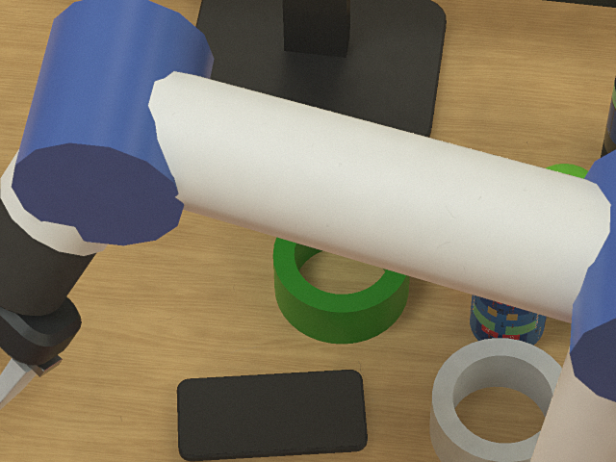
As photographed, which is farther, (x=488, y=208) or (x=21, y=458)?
(x=21, y=458)

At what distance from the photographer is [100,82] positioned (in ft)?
3.40

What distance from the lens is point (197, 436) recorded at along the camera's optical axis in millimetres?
1524

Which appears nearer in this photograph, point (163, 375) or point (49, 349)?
point (49, 349)

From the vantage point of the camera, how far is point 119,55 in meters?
1.05

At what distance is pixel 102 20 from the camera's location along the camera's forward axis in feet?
3.48

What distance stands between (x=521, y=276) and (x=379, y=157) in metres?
0.10

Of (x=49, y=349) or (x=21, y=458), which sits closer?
(x=49, y=349)

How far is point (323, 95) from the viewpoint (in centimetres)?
170.8

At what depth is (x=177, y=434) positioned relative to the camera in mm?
1535

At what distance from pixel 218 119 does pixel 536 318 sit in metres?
0.57

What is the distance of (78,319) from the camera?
115.4cm

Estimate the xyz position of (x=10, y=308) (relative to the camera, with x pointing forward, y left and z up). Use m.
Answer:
(1.119, 0.169, -0.044)

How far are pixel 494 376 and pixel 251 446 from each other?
0.20m

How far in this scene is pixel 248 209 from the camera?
102.3 cm

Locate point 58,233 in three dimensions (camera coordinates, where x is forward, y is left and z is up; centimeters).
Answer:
(108.3, 13.7, -0.1)

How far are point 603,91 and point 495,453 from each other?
1.309ft
